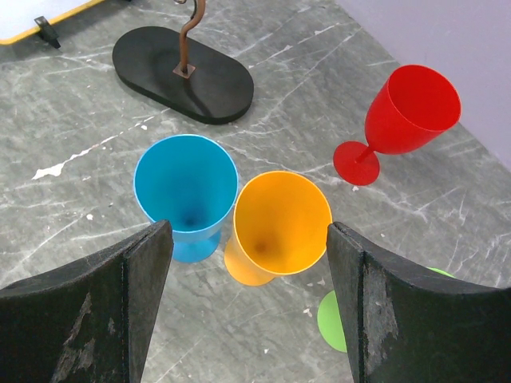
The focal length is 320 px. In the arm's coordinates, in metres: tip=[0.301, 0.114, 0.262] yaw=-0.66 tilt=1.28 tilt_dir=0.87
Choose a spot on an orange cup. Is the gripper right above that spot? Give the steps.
Orange cup: at (281, 222)
Where the gripper would land: (225, 281)
Gap right in the picture ≈ 0.051 m
Gap up in the picture ≈ 0.051 m
Picture right, in the arm's axes = (cos(yaw), sin(yaw)) = (cos(-0.66), sin(-0.66)) = (0.790, -0.613)
Picture up, in the arm's axes = (-sin(yaw), cos(yaw)) = (0.613, 0.790)
Move = gap right × picture right + gap up × picture up = 0.051 × (0.790, -0.613) + 0.051 × (0.613, 0.790) = (0.072, 0.009) m
New position = tip + move = (0.301, 0.114) + (0.072, 0.009) = (0.373, 0.123) m
Distance to move = √(0.072² + 0.009²) = 0.073 m
Lined up (within 0.02 m)? 0.073 ≥ 0.02, so no
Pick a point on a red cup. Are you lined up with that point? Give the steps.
Red cup: at (411, 100)
Where the gripper would land: (225, 281)
Gap right in the picture ≈ 0.203 m
Gap up in the picture ≈ 0.199 m
Picture right, in the arm's axes = (cos(yaw), sin(yaw)) = (cos(-0.66), sin(-0.66)) = (0.790, -0.613)
Picture up, in the arm's axes = (-sin(yaw), cos(yaw)) = (0.613, 0.790)
Move = gap right × picture right + gap up × picture up = 0.203 × (0.790, -0.613) + 0.199 × (0.613, 0.790) = (0.282, 0.033) m
New position = tip + move = (0.301, 0.114) + (0.282, 0.033) = (0.583, 0.147) m
Distance to move = √(0.282² + 0.033²) = 0.284 m
Lined up (within 0.02 m)? 0.284 ≥ 0.02, so no
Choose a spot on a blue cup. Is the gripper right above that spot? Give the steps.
Blue cup: at (185, 182)
Where the gripper would land: (225, 281)
Gap right in the picture ≈ -0.049 m
Gap up in the picture ≈ 0.085 m
Picture right, in the arm's axes = (cos(yaw), sin(yaw)) = (cos(-0.66), sin(-0.66)) = (0.790, -0.613)
Picture up, in the arm's axes = (-sin(yaw), cos(yaw)) = (0.613, 0.790)
Move = gap right × picture right + gap up × picture up = -0.049 × (0.790, -0.613) + 0.085 × (0.613, 0.790) = (0.013, 0.097) m
New position = tip + move = (0.301, 0.114) + (0.013, 0.097) = (0.314, 0.211) m
Distance to move = √(0.013² + 0.097²) = 0.098 m
Lined up (within 0.02 m)? 0.098 ≥ 0.02, so no
